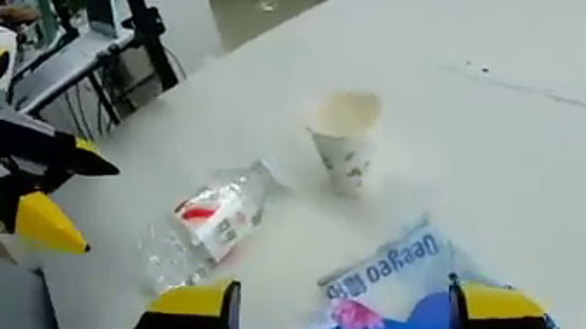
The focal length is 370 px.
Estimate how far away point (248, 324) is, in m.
0.248
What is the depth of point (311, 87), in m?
0.542
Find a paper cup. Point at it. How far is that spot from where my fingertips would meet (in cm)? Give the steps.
Where the fingertips would meet: pixel (371, 272), depth ≈ 12.8 cm
Paper cup: pixel (345, 120), depth ≈ 34.5 cm
Forward = object depth - fingertip depth = 34.5 - 12.8 = 21.7 cm
Right of the fingertips ≈ -0.6 cm
Down from the fingertips ≈ -5.9 cm
Distance = √(forward² + right² + down²) = √(21.7² + (-0.6)² + (-5.9)²) = 22.5 cm
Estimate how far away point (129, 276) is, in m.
0.302
